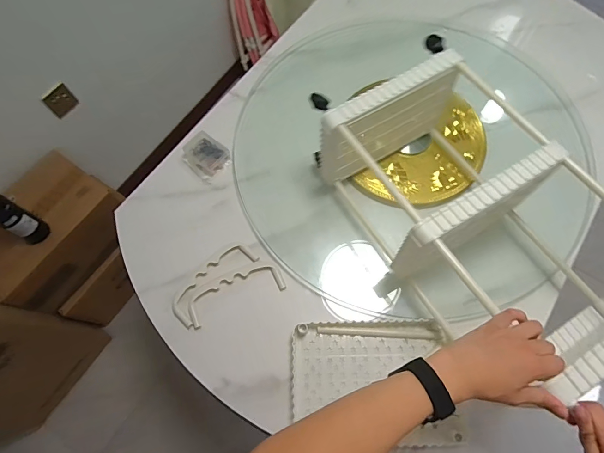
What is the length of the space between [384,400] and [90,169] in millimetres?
1694

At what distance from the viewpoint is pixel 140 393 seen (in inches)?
55.01

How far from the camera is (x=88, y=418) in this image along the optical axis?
133.4cm

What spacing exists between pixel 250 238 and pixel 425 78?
43.9 cm

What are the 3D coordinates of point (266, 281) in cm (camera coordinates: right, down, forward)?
(-7.1, 10.9, 72.1)

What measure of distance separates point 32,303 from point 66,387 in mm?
415

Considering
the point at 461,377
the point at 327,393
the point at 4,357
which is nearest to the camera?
the point at 461,377

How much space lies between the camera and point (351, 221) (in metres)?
0.766

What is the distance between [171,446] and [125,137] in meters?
1.332

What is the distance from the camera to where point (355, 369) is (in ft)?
2.158

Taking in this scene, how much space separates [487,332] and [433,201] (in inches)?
14.49

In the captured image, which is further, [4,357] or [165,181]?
[4,357]

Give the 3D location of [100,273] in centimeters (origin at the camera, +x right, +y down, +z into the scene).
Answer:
(-74.8, 17.4, 135.2)

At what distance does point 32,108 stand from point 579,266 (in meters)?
2.192

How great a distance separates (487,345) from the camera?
0.418 meters

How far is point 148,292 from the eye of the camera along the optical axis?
0.715 meters

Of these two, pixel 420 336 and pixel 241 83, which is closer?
pixel 420 336

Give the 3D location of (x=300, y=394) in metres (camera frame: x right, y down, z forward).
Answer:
(-0.003, 0.292, 0.630)

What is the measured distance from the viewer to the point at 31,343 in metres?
1.149

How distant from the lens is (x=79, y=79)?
1.545m

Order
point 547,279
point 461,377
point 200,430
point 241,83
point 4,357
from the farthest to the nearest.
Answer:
point 200,430, point 4,357, point 241,83, point 547,279, point 461,377

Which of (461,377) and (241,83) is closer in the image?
(461,377)

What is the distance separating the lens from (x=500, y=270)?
71.2cm
